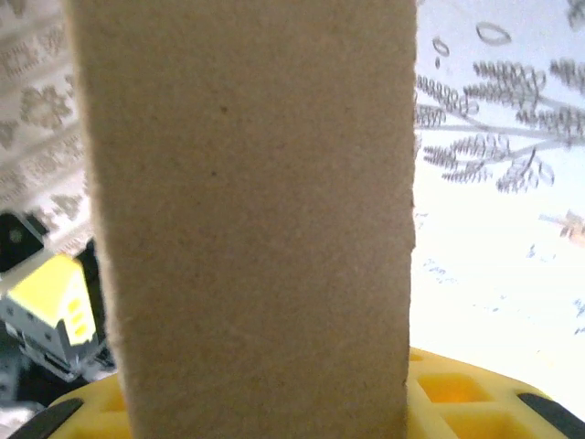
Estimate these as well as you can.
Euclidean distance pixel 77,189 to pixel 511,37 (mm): 674
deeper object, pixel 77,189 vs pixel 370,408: pixel 77,189
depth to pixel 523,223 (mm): 94
